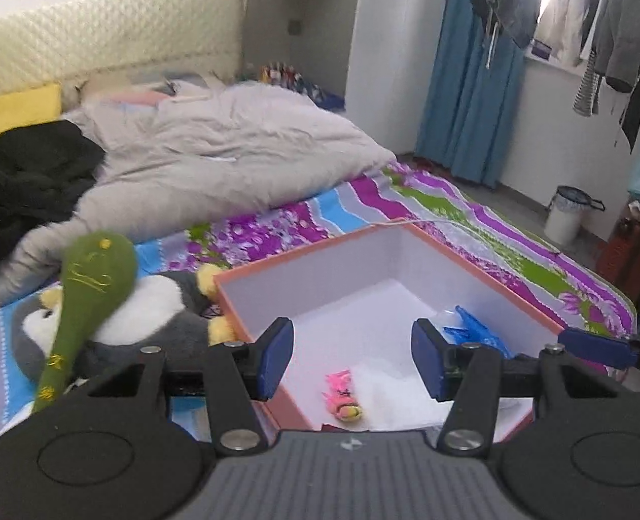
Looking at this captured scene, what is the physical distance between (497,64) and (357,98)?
0.859 m

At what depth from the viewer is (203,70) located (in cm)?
170.9

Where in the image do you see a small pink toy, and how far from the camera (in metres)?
(342, 394), 0.430 metres

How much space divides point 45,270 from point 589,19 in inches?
72.52

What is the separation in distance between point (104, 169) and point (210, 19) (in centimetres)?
130.1

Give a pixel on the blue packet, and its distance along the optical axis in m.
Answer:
(476, 332), 0.440 m

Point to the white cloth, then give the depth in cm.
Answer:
(395,392), 45.2 cm

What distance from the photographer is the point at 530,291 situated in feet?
2.011

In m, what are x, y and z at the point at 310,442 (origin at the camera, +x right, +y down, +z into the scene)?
(-0.002, 0.032, 0.062)

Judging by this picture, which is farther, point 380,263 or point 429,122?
point 429,122

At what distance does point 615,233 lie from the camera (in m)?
1.313

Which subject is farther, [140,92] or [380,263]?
[140,92]

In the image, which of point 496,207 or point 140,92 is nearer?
point 140,92

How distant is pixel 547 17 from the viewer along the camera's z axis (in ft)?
3.651

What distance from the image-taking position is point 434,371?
108 millimetres

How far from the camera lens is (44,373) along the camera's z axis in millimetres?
316

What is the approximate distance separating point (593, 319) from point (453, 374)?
650mm

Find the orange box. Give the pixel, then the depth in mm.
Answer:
(481, 275), 470 mm

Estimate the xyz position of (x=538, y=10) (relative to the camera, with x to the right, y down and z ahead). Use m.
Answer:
(0.822, -0.954, 1.038)

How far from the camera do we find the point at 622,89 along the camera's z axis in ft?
2.256

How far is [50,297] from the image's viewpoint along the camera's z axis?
37.7 centimetres
